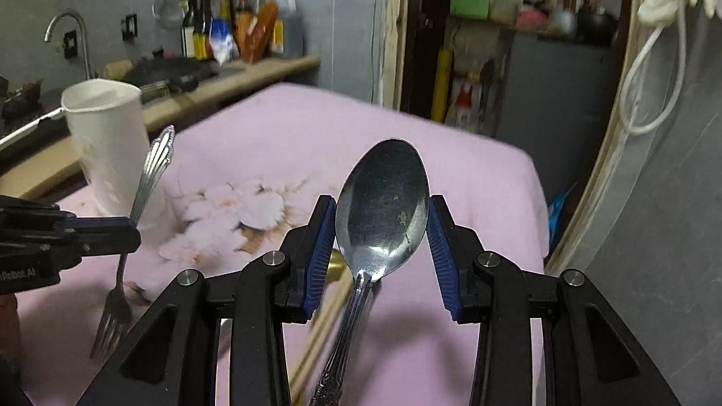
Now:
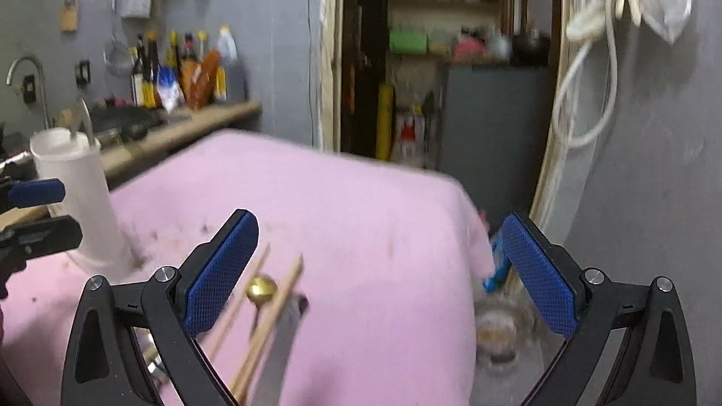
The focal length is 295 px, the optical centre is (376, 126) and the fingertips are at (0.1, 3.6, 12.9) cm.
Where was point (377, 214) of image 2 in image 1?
[454, 185]
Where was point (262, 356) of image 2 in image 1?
[326, 346]
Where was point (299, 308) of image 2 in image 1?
[371, 289]
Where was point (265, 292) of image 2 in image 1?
[335, 266]
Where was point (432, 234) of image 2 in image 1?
[510, 212]
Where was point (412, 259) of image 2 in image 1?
[491, 238]
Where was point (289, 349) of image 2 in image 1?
[357, 339]
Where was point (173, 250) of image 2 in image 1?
[223, 211]
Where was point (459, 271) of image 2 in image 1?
[536, 253]
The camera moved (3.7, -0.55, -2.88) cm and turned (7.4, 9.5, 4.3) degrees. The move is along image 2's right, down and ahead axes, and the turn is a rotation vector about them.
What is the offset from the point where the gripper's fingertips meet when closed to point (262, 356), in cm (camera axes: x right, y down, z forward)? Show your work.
Match in image 1: (326, 346)
Lens distortion: too large to triangulate
Depth: about 14.7 cm
Right of the camera: about -8.0 cm
Down from the camera: about 16.0 cm
Offset = (right, down, depth) - fingertips = (-8.0, 16.0, 14.7) - (0.1, 3.6, 12.9) = (-8.1, 12.4, 1.8) cm
Between the fingers? no
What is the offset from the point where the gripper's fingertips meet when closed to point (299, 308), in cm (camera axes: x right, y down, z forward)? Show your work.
Match in image 1: (371, 289)
Lens distortion: too large to triangulate
Depth: about 19.6 cm
Right of the camera: about -6.2 cm
Down from the camera: about 14.5 cm
Offset = (right, down, depth) - fingertips = (-6.2, 14.5, 19.6) - (0.1, 3.6, 12.9) = (-6.3, 10.9, 6.7) cm
Between the fingers? no
